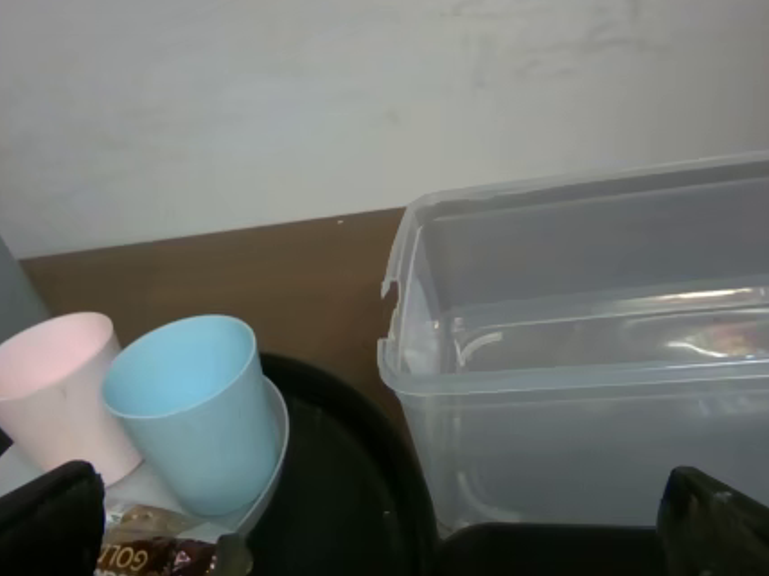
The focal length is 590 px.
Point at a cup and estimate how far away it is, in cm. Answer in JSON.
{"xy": [209, 458], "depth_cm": 27.2}
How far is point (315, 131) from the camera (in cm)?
60.1
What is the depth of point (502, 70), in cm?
55.3
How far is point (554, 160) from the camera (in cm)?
59.1
